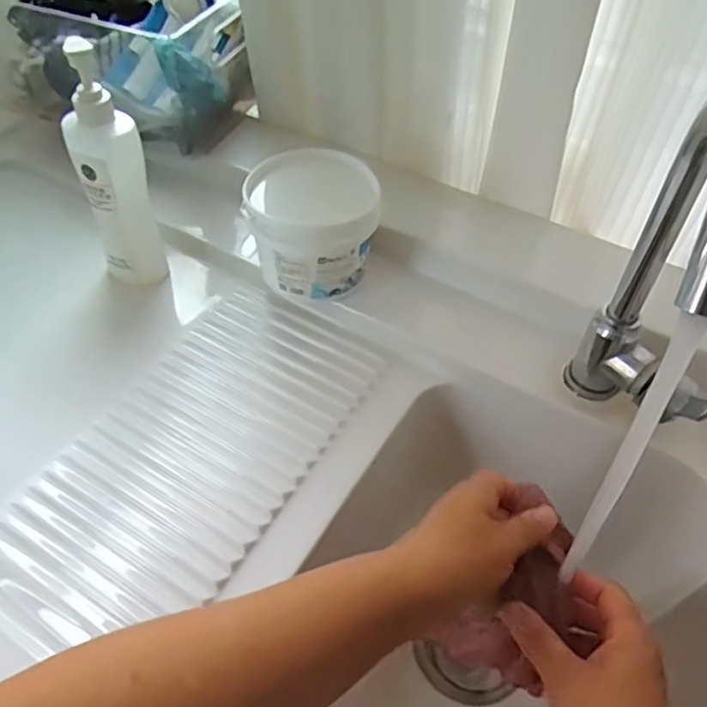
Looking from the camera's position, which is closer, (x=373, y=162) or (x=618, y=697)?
(x=618, y=697)

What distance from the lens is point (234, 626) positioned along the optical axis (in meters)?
0.31

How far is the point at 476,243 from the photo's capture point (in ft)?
2.43

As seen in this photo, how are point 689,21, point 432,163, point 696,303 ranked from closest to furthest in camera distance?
point 696,303 < point 689,21 < point 432,163

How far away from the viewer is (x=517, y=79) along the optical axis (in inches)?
23.01

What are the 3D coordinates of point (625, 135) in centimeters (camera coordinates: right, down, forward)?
(24.9, -20.0, 58.0)

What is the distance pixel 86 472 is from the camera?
76.2cm

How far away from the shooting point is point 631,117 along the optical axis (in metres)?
0.56

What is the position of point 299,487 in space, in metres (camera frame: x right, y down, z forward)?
(-0.045, 0.112, 0.527)

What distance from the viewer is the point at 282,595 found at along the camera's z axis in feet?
1.05

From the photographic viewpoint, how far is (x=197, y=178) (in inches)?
29.63

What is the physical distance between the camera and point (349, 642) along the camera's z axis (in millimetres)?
328

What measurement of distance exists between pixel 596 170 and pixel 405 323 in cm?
25.1

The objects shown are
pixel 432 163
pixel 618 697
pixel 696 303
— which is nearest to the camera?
pixel 696 303

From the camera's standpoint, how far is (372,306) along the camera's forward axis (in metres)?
0.69

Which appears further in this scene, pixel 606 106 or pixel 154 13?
pixel 154 13

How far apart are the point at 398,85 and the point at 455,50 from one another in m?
0.08

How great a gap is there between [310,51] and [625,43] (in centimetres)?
30.4

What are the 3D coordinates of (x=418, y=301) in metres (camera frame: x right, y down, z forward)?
(0.071, -0.057, 0.693)

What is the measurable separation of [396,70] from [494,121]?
0.364 ft

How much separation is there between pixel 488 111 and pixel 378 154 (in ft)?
0.50

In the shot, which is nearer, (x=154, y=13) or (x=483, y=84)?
(x=483, y=84)

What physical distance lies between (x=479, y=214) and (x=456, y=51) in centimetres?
18.8
